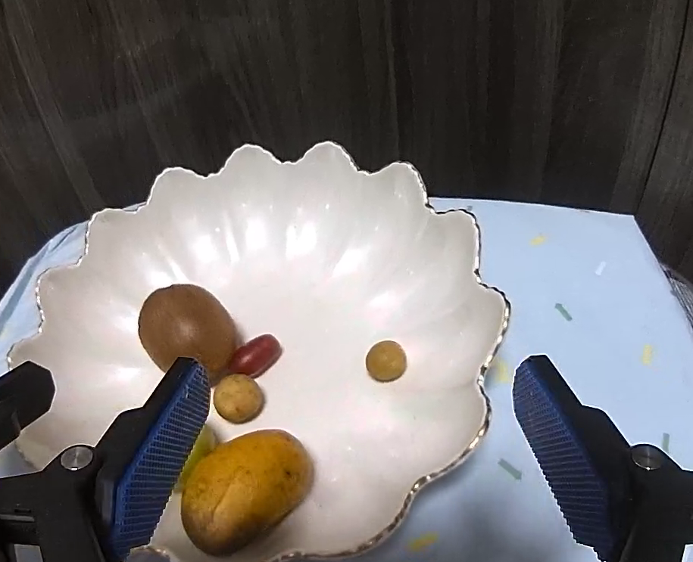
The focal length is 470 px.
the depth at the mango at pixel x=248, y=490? Somewhere near 190mm.
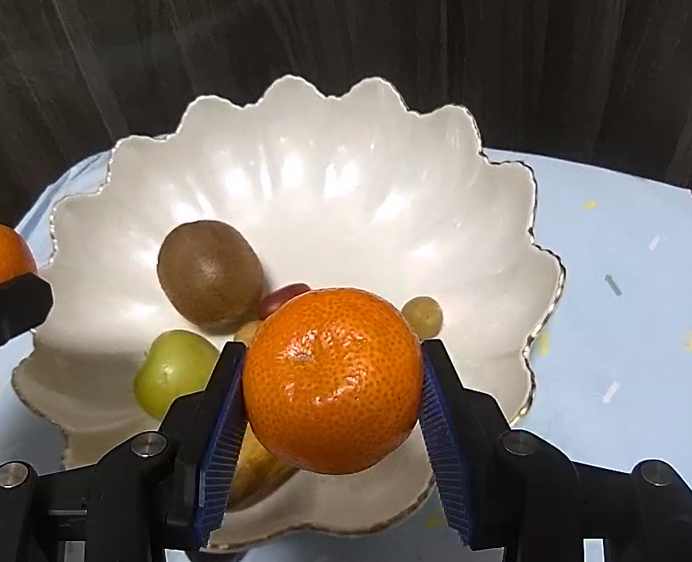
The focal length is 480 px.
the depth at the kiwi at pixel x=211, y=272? Somewhere near 239mm.
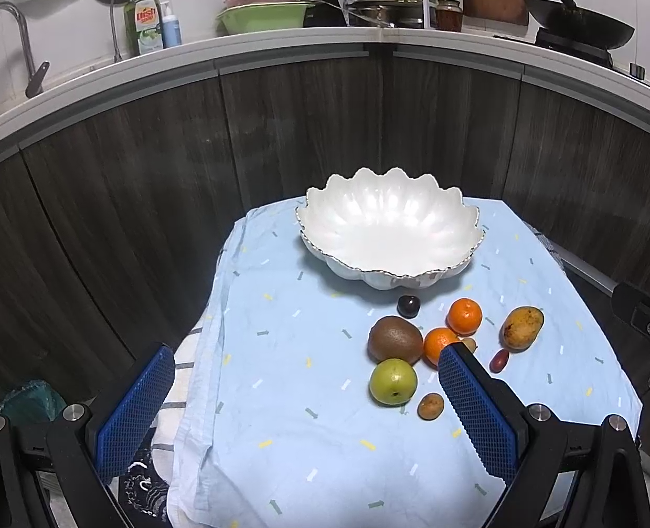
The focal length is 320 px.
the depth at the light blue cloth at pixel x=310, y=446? Somewhere near 276mm.
